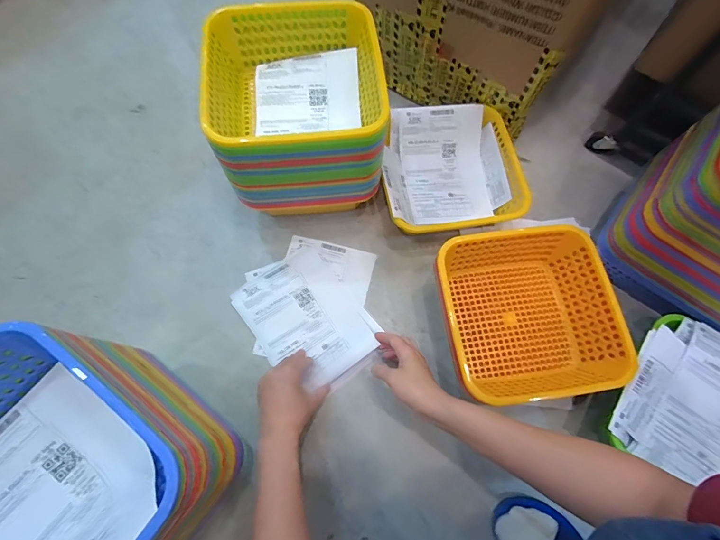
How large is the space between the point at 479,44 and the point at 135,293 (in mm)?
668

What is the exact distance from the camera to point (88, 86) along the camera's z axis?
71.9 centimetres

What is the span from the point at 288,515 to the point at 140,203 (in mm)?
561

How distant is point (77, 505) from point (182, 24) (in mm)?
893

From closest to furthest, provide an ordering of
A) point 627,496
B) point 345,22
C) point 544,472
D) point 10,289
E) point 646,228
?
point 627,496
point 544,472
point 646,228
point 345,22
point 10,289

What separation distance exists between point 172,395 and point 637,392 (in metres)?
0.56

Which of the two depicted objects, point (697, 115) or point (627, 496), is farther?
point (697, 115)

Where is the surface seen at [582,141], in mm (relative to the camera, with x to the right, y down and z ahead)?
(437, -253, 708)

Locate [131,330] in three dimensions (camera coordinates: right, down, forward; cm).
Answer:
(-35.5, 9.3, 55.8)

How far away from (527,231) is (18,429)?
2.038 feet

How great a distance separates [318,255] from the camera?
1.996 feet

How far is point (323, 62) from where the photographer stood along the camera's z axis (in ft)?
1.71

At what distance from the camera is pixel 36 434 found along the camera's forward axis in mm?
338

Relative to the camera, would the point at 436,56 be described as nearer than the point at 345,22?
No

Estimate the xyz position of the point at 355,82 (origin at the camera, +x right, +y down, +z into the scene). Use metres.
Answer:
(-0.006, -0.270, 0.520)

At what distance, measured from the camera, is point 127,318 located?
56.8cm

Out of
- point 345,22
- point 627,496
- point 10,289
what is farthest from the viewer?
point 10,289

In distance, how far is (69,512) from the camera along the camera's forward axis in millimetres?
322

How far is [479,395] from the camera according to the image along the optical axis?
437mm

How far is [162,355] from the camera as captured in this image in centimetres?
54.7

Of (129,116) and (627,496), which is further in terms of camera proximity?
(129,116)

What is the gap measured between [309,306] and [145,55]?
0.65 metres

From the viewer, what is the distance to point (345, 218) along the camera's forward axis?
2.126ft
